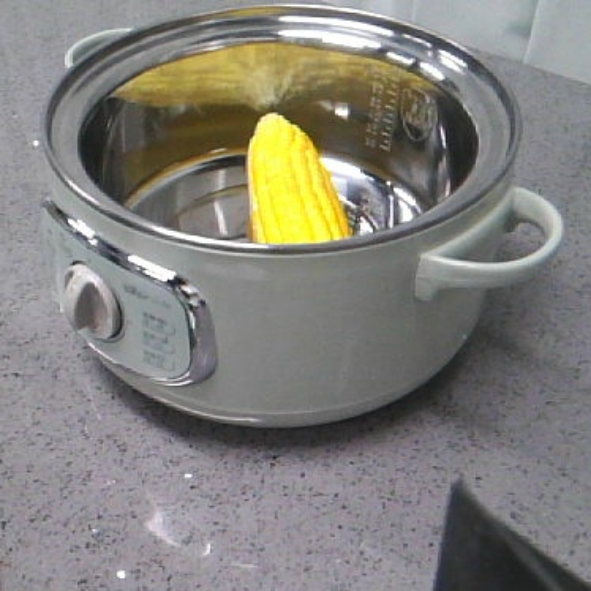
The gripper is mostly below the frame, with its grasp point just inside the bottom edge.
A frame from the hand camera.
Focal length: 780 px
[request] From where the fingers are now, what move reaches the yellow corn seen at (296,179)? Give all three directions. Reply in plain English.
[reply] To get to the yellow corn seen at (296,179): 0.049 m to the right, 0.014 m up and 0.337 m forward.
